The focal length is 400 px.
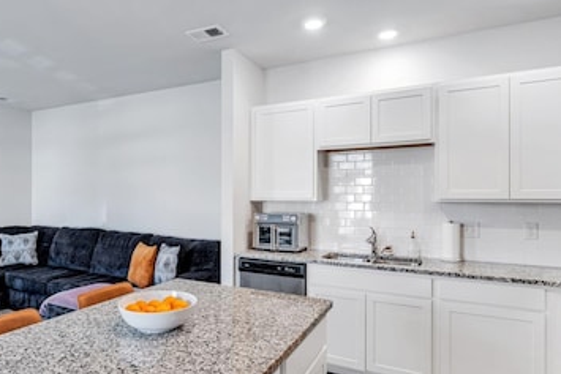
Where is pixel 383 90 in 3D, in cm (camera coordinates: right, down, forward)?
(76, -75, 326)

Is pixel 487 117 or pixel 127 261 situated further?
pixel 127 261

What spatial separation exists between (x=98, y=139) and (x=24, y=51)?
6.38 feet

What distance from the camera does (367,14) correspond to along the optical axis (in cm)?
291

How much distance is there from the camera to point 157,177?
15.5 ft

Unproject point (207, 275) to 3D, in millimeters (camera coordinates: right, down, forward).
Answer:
(-718, 844, 3714)

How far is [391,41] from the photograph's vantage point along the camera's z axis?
3.43 m

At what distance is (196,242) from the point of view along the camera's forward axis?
13.5 ft

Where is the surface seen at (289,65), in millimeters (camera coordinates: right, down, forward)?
(53, -1164, 3902)

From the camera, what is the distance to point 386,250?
342 centimetres

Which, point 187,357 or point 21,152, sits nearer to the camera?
point 187,357

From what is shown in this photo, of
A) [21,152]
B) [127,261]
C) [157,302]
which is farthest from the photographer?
[21,152]

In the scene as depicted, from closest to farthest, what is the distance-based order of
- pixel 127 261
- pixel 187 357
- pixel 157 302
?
pixel 187 357 < pixel 157 302 < pixel 127 261

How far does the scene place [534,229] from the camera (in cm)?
311

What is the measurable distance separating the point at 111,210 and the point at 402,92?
379 cm

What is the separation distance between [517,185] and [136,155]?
155 inches

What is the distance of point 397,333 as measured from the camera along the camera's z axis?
9.45 ft

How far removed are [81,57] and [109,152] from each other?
1759 millimetres

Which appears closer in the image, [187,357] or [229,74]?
[187,357]

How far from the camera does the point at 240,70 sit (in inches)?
139

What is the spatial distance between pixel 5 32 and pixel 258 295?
281 centimetres

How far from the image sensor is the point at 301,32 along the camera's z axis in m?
3.15

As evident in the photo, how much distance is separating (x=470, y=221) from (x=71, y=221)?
15.9ft
